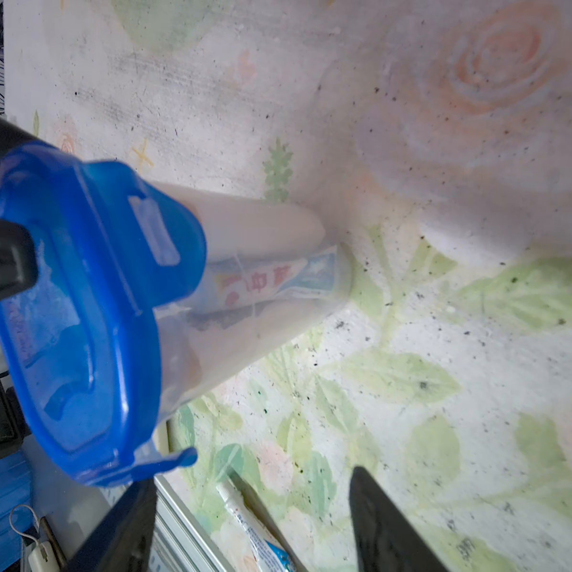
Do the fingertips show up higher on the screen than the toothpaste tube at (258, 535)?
Yes.
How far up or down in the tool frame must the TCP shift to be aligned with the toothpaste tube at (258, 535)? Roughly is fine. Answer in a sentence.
The up/down offset of the toothpaste tube at (258, 535) from the tool axis, in the gripper's frame, is 7 inches down.
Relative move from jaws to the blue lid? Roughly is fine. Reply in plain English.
1 inch left, 3 inches up and 0 inches forward in the hand's frame.
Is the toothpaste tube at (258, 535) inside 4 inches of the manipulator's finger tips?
No
